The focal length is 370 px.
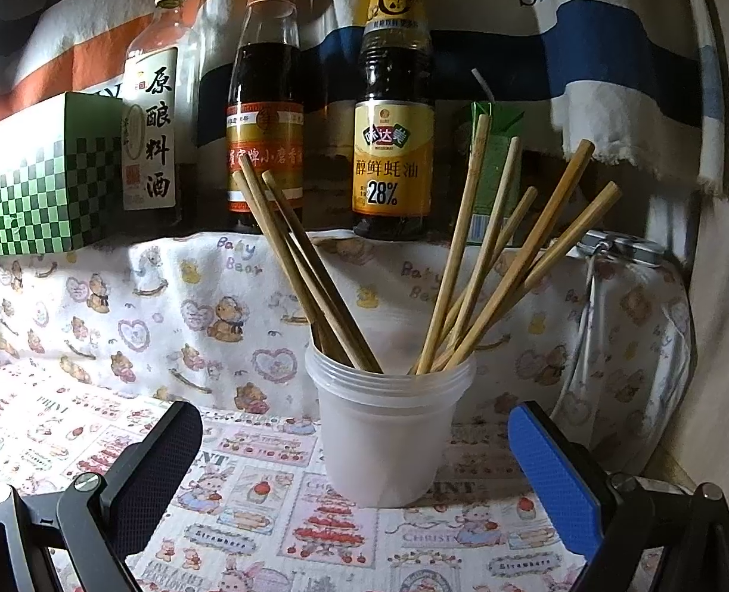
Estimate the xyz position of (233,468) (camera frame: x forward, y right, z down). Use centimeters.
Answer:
(22.9, -9.2, 12.3)

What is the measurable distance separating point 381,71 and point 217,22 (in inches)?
6.49

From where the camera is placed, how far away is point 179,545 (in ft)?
0.514

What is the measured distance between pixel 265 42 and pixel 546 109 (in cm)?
24.2

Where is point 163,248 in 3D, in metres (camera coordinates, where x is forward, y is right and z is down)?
(0.252, -0.155, -0.037)

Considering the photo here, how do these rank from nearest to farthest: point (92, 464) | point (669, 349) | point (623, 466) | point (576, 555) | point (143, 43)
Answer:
point (576, 555) < point (92, 464) < point (143, 43) < point (669, 349) < point (623, 466)

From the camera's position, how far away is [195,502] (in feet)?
0.629

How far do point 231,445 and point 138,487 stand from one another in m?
0.211

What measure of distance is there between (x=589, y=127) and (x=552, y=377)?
201 mm

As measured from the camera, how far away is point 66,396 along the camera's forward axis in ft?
0.879

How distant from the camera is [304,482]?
22.5 centimetres

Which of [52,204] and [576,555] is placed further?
[52,204]

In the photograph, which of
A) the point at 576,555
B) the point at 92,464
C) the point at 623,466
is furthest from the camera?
the point at 623,466

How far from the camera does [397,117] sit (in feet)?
0.761

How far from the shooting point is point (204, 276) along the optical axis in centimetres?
25.7

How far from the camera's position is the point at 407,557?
16.8 centimetres

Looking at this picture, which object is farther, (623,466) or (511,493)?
(623,466)

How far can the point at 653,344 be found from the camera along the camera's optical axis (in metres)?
0.263

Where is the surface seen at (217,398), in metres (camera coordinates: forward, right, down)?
(0.292, -0.128, 0.089)

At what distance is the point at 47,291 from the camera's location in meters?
0.261

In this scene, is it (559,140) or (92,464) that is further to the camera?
(559,140)

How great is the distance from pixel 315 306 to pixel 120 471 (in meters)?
0.157

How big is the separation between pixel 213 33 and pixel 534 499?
0.450 meters
